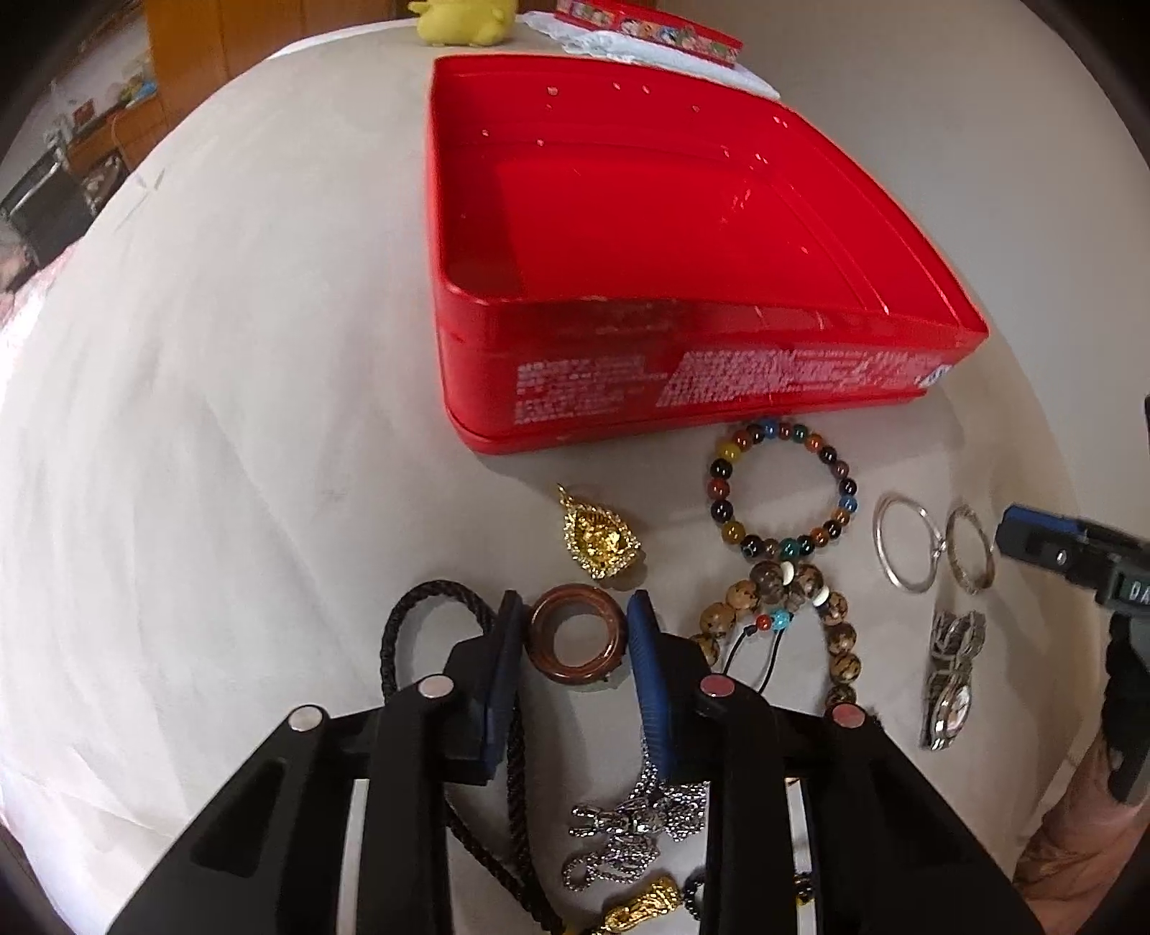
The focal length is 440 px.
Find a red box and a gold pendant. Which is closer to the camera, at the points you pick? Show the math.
Red box: at (652, 248), depth ≈ 17.6 cm
Gold pendant: at (596, 537), depth ≈ 11.9 cm
Comparison: 11.9 < 17.6
Closer: gold pendant
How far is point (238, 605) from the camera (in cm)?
9.3
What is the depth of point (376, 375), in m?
0.127
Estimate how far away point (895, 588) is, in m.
0.131
